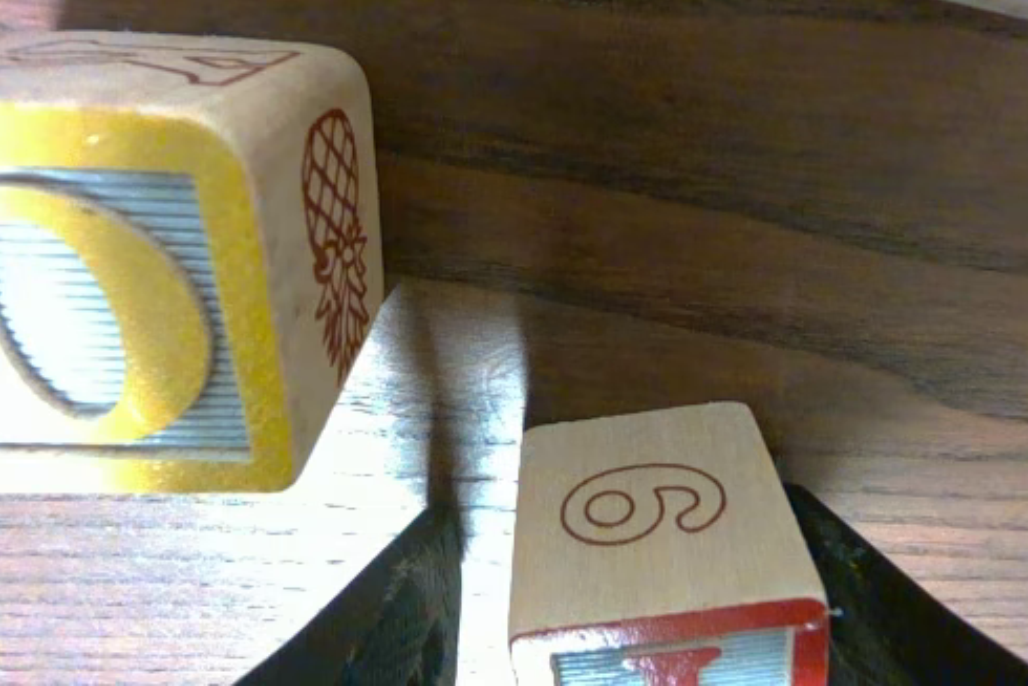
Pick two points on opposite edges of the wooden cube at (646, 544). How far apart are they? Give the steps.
Physical span ≈ 2.9 cm
Edge pixels: (515, 544), (804, 544)
Span in pixels = 804 - 515 = 289 px
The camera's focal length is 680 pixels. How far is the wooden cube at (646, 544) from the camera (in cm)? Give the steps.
Depth = focal length · physical span / span in pixels = 680 · 2.9 / 289 = 6.8 cm
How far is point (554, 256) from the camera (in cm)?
7.8
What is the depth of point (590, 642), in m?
0.062
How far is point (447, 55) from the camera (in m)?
0.067
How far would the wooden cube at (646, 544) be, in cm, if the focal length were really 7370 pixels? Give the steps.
Depth = focal length · physical span / span in pixels = 7370 · 2.9 / 289 = 74.0 cm
